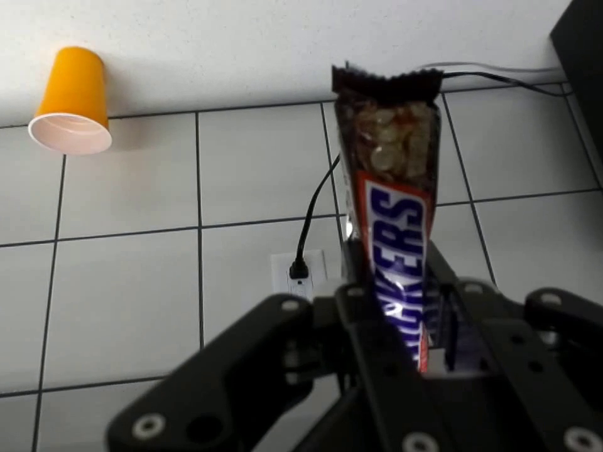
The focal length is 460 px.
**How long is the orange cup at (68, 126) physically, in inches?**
About 5 inches

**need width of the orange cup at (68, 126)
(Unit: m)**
About 0.08 meters

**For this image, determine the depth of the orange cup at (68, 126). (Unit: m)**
About 0.59 meters

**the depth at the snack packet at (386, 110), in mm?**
About 137 millimeters

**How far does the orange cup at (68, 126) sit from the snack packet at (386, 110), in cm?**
About 56 centimeters

